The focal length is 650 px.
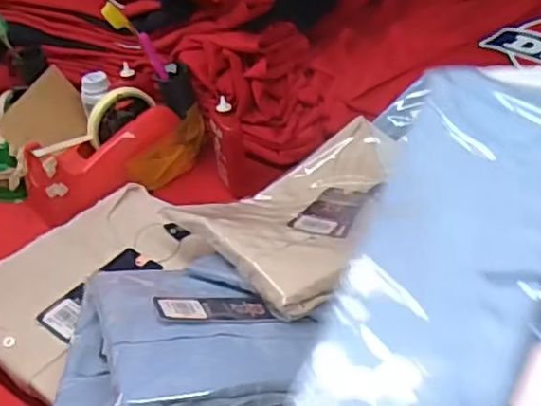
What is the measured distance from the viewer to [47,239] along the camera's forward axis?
68.0 centimetres

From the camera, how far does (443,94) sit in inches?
14.01

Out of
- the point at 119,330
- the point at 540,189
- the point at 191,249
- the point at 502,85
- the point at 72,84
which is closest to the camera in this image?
the point at 540,189

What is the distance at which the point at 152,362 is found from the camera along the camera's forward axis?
42.9cm

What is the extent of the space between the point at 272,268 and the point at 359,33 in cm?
39.5

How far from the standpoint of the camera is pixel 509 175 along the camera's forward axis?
0.295 m

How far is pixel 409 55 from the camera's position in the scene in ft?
2.332

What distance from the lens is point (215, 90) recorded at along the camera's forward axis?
0.792 m

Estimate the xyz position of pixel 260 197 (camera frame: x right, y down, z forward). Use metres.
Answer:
(-0.011, -0.006, 0.695)

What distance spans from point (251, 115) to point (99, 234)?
0.786ft

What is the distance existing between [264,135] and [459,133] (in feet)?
1.595

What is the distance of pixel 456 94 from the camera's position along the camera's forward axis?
1.151 feet

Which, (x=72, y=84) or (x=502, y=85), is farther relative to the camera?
(x=72, y=84)

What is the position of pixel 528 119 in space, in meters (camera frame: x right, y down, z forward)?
(0.125, -0.041, 0.316)

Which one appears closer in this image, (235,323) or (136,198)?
(235,323)

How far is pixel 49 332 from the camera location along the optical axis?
1.893 ft

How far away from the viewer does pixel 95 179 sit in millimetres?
746

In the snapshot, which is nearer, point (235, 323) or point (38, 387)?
point (235, 323)

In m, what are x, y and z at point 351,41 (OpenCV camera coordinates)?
(0.097, -0.195, 0.786)

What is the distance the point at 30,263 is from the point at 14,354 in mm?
113

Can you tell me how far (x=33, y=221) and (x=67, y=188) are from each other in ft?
0.243

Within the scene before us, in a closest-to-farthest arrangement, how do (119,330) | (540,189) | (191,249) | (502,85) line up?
(540,189), (502,85), (119,330), (191,249)

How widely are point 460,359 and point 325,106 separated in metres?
0.551
